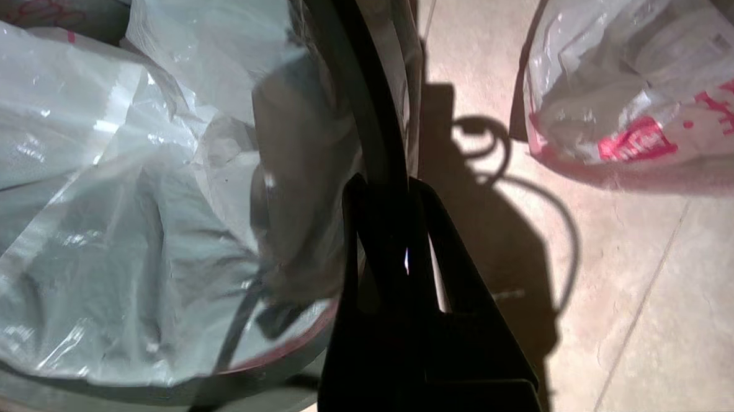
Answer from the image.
I'd like the distance from the camera to the point at (209, 215).
[a] 8.1 inches
[b] 33.1 inches
[c] 20.7 inches
[d] 13.0 inches
a
Could you work out the distance between the point at (653, 32) and the point at (43, 83)?
[a] 16.6 inches
[b] 33.3 inches
a
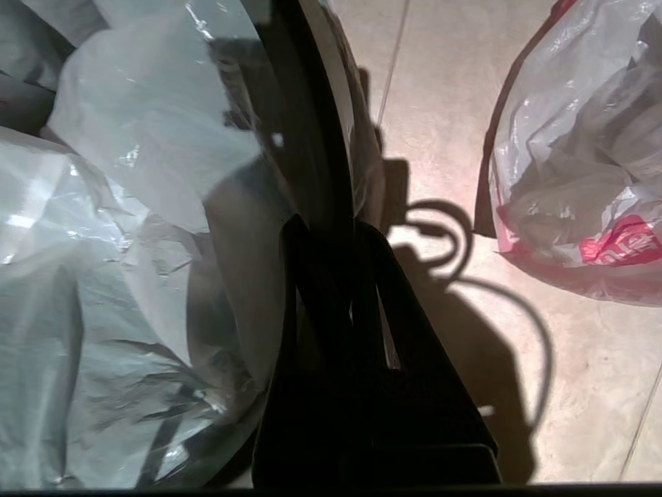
I'd like the distance from the camera to the point at (101, 259).
[a] 8.3 inches
[b] 12.6 inches
a
Could you work out the distance between the point at (483, 197) and the point at (449, 139)?
[a] 2.3 inches
[b] 3.9 inches
a
